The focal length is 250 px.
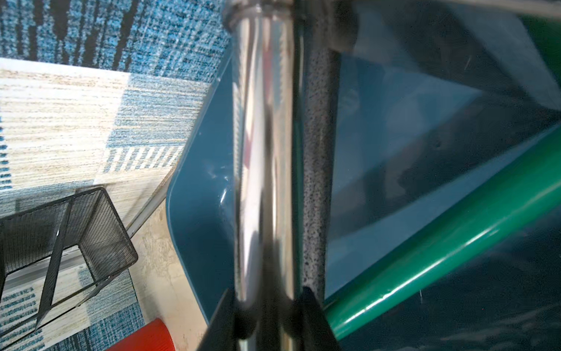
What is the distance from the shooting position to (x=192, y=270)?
271 millimetres

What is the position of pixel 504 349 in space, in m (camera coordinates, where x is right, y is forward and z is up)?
(0.132, 0.159, -0.096)

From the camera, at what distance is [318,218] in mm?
149

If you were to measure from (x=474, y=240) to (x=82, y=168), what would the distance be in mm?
399

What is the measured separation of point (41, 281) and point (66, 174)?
480 mm

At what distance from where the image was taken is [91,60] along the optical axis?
0.613ft

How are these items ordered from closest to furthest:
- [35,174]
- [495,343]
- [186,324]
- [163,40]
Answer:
[495,343]
[163,40]
[35,174]
[186,324]

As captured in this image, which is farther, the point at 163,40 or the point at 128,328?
the point at 128,328

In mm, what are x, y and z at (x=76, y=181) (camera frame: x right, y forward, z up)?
(-286, 339, -8)

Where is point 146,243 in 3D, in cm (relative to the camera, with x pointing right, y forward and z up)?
(-29.8, 54.8, -13.9)

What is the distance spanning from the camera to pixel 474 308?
166 millimetres

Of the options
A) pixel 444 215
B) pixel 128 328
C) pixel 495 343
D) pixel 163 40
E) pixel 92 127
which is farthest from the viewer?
pixel 128 328

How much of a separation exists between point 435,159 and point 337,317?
0.110m

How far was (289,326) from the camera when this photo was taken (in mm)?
73

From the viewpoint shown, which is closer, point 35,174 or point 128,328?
point 35,174

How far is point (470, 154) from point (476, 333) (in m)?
0.105

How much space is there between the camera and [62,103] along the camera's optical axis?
21.1 cm

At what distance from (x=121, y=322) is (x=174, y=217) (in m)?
0.592

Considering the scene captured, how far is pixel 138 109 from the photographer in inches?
10.32

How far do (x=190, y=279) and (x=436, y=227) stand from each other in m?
0.234

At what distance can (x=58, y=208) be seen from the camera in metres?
0.349

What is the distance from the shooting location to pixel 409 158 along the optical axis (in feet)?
0.569

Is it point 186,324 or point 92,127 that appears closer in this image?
point 92,127
